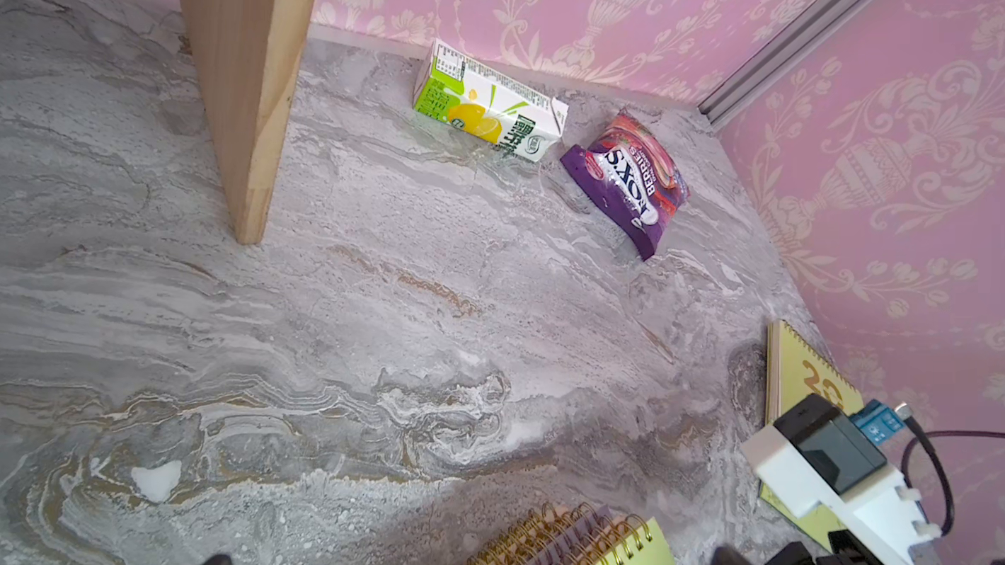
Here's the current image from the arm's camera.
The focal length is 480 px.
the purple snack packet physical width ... 110 mm
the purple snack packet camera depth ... 485 mm
